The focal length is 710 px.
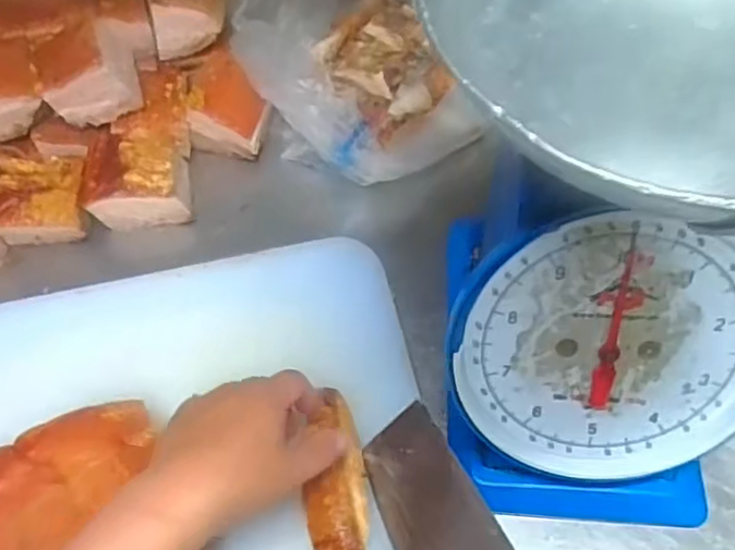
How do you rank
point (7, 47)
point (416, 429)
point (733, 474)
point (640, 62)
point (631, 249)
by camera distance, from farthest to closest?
point (7, 47)
point (733, 474)
point (416, 429)
point (631, 249)
point (640, 62)

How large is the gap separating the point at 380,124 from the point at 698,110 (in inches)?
14.67

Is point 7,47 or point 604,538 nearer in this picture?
point 604,538

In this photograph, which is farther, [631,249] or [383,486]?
[383,486]

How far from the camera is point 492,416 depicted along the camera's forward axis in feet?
1.579

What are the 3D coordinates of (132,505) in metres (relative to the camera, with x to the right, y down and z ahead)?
(-0.118, 0.116, 0.345)

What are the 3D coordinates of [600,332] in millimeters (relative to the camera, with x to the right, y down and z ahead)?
(145, 37, 450)

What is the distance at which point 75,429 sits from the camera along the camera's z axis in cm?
44.9

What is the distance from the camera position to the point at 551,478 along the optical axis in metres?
0.511

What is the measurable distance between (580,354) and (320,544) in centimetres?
21.0

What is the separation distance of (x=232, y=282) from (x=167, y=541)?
0.270m

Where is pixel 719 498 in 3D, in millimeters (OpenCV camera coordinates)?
(252, 161, 516)

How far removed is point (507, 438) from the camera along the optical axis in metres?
0.489

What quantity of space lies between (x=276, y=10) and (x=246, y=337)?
15.30 inches

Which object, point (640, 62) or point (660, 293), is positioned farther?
point (660, 293)

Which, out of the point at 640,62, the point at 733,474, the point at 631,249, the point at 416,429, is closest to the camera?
the point at 640,62

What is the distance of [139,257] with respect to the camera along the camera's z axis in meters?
0.676

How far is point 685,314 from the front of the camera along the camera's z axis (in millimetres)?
442

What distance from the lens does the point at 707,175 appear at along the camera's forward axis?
0.335m

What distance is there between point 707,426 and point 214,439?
12.66 inches

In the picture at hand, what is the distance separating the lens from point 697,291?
1.429 feet

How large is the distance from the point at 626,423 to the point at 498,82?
0.252m

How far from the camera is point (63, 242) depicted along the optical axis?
0.629 m
